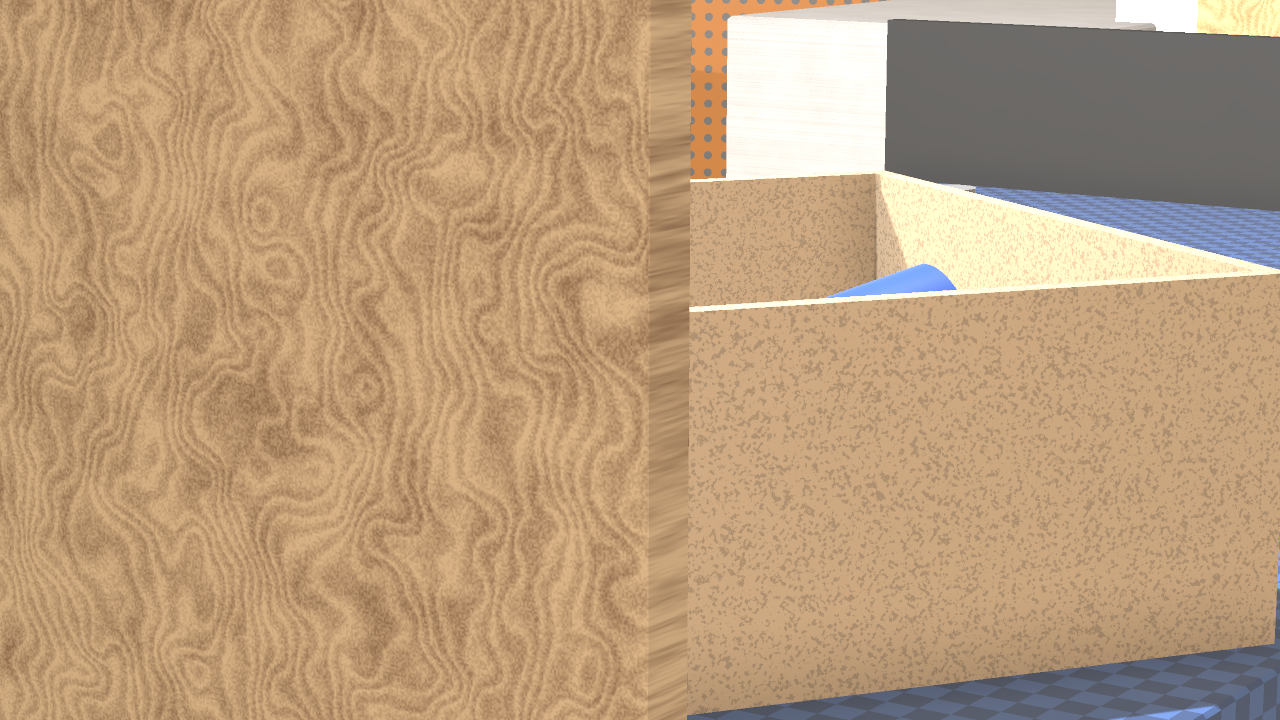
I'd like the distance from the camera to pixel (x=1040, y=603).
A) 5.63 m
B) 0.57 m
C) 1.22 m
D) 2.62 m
C
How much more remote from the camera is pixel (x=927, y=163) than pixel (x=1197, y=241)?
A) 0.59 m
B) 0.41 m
B
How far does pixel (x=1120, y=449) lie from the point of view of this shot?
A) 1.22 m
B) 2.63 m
A
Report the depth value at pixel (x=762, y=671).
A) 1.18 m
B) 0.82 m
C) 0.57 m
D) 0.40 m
A
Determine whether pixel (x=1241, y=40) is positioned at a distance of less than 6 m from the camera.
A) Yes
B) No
A
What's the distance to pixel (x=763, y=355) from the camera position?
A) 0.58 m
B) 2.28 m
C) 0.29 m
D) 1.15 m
D
